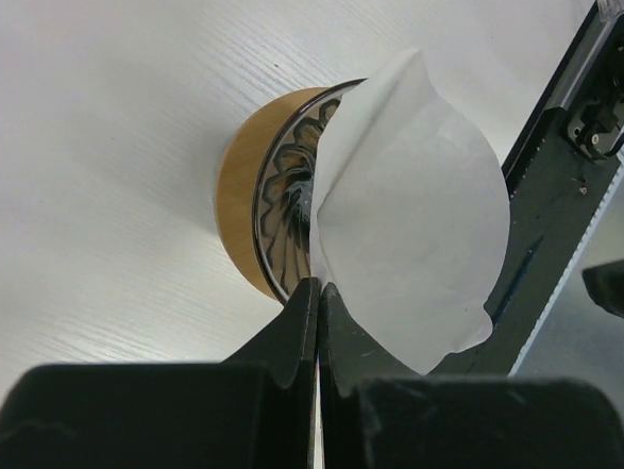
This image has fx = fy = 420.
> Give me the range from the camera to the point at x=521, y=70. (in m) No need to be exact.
approximately 0.39 m
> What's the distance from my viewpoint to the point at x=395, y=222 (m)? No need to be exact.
approximately 0.15 m
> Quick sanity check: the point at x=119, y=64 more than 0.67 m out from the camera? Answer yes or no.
no
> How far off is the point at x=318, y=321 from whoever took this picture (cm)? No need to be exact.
approximately 11 cm
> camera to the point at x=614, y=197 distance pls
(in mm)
approximately 467 mm
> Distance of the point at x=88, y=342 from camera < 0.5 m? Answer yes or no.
yes
